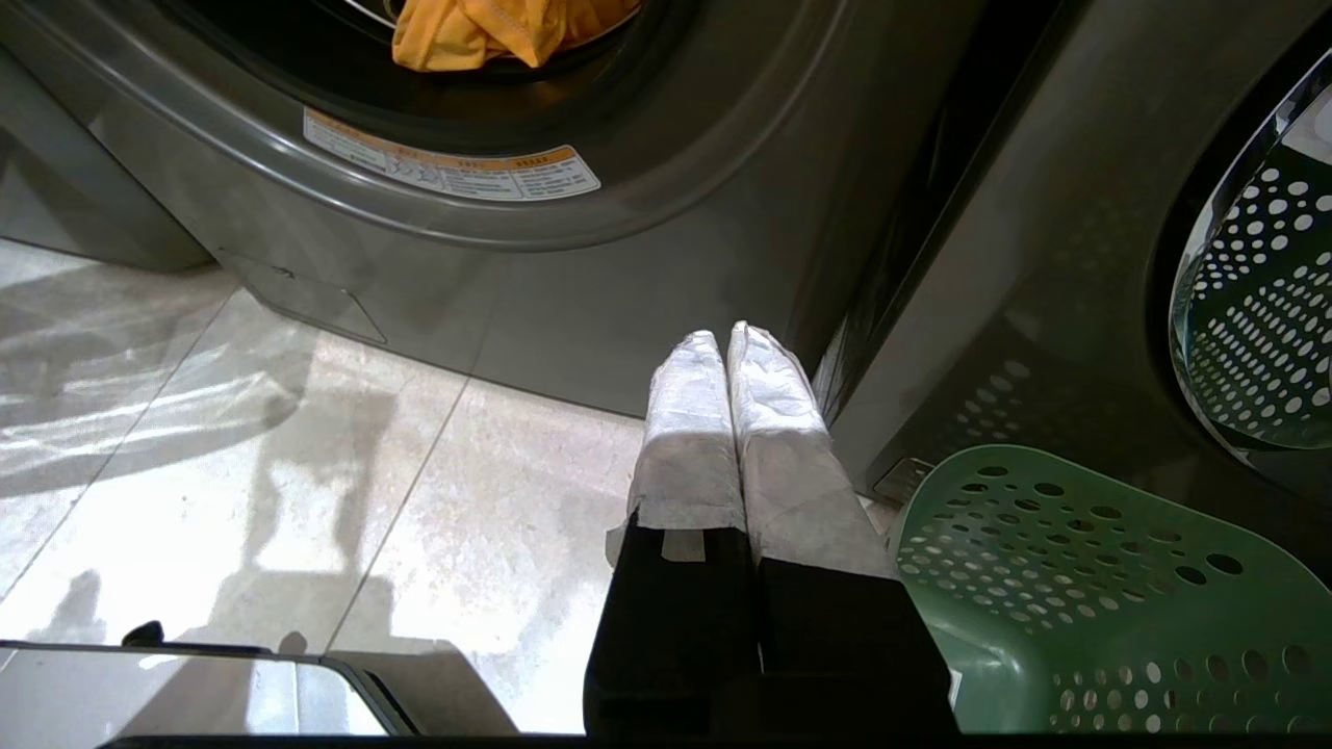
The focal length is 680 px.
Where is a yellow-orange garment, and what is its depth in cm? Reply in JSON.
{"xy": [455, 32], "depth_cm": 49.2}
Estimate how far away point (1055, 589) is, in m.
0.587
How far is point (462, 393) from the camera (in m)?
0.793
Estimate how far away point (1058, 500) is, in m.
0.477
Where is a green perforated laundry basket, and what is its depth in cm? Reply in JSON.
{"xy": [1121, 615], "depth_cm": 55.3}
